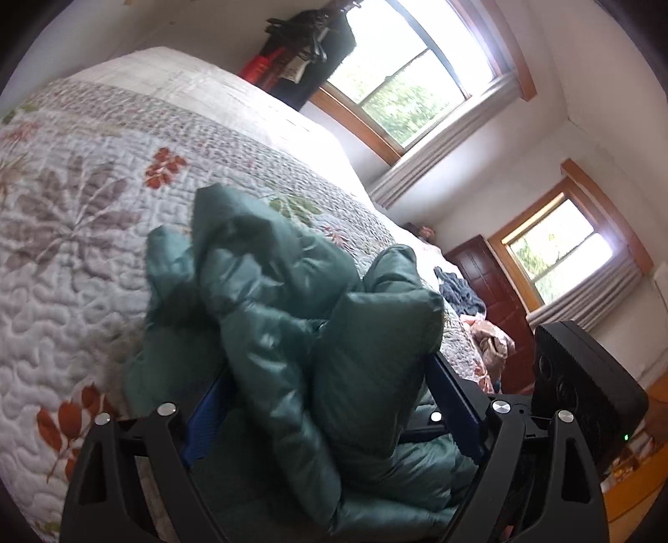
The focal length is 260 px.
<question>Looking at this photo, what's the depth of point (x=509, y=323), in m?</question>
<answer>2.04 m</answer>
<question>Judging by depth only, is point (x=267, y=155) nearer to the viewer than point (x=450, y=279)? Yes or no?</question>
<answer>Yes</answer>
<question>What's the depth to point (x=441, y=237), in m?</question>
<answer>2.95 m</answer>
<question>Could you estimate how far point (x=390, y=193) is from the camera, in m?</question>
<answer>2.27 m</answer>
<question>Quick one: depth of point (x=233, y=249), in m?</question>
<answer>0.11 m</answer>
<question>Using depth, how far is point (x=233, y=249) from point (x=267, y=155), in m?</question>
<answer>0.45 m</answer>
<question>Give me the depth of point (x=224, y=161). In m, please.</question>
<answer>0.36 m</answer>
